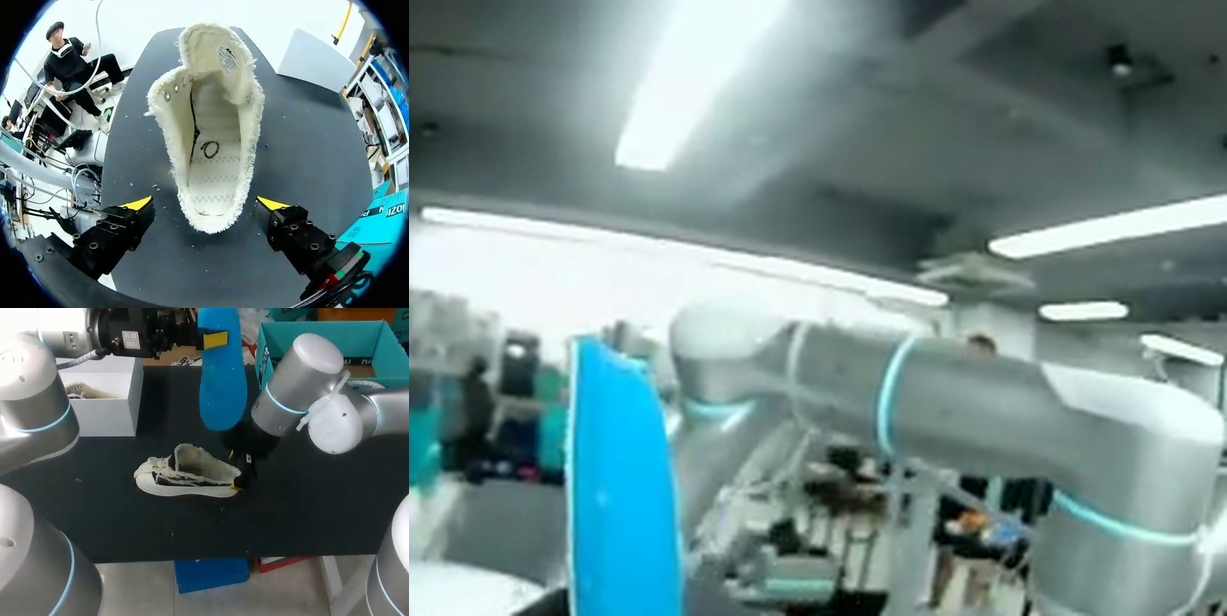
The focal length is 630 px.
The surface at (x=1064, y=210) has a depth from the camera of 4.6 meters.
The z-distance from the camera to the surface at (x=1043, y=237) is 4.1 meters.
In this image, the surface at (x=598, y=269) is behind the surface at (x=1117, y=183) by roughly 0.9 meters.
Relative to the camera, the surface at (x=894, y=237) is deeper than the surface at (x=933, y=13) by 3.2 meters.
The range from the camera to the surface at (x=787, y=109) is 3.6 meters.
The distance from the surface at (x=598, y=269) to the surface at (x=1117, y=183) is 4.0 meters.
